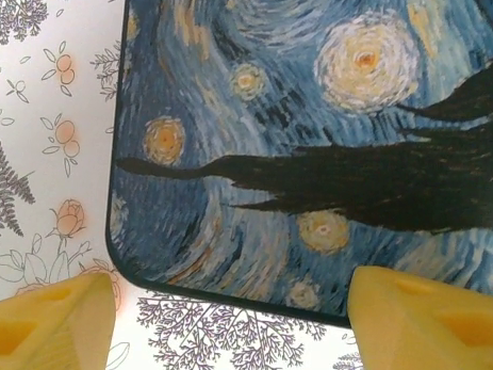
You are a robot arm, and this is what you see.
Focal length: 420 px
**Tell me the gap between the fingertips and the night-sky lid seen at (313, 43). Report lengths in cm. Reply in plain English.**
Distance from the fingertips to the night-sky lid seen at (313, 43): 6.1 cm.

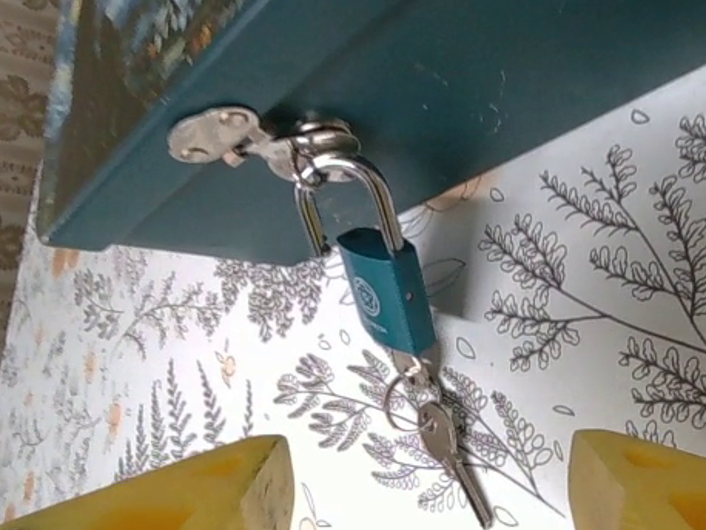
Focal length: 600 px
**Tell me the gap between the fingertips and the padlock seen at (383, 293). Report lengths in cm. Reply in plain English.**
Distance from the fingertips to the padlock seen at (383, 293): 4.6 cm.

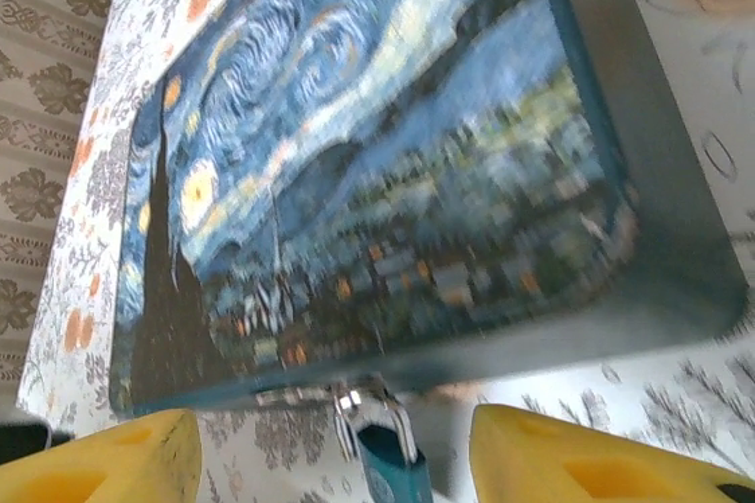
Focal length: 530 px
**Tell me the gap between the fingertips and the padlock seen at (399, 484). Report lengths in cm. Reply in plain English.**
Distance from the fingertips to the padlock seen at (399, 484): 6.3 cm.

